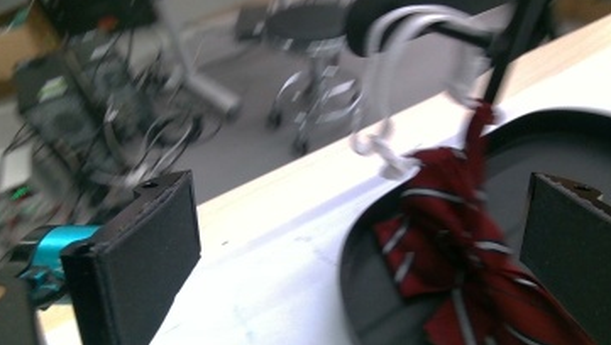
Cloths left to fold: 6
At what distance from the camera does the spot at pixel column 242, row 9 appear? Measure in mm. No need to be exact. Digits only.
2352
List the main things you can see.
Gripper jaws, striped cloth, dark round container, white cord, table, stool, cables
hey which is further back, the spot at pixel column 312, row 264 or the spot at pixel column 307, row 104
spot at pixel column 307, row 104
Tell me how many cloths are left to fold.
6 cloths
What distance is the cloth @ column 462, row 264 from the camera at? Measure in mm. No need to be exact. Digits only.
230
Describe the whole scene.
A dark red cloth with pale stripes hangs over a dark, rounded container on a light-coloured table, with a white cord looped above it. Two dark gripper jaws show at the left and right of the view. Behind the table, a stool with wheels stands on a grey floor near a clutter of equipment and cables.
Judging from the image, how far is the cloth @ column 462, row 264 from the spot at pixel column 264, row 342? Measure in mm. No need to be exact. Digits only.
138
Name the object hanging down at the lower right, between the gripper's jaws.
It is a dark red cloth with pale stripes.
